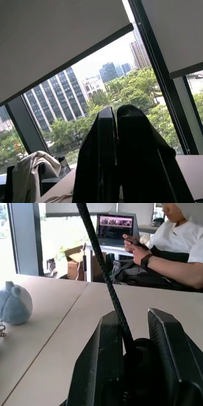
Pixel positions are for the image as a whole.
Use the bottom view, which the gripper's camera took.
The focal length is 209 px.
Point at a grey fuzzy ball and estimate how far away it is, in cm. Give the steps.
Location: (12, 303)
Endpoints: (3, 321), (22, 287)
Size in the image = √((22 - 3)² + (321 - 287)²) = 39 px
Actual size ≈ 7.3 cm
Depth = focal length · actual size / size in the image = 209 · 7.3 / 39 = 39.1 cm
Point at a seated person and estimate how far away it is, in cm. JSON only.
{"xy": [179, 254], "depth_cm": 87.2}
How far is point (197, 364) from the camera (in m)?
0.063
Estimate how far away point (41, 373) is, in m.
0.294
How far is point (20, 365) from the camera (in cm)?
30.5
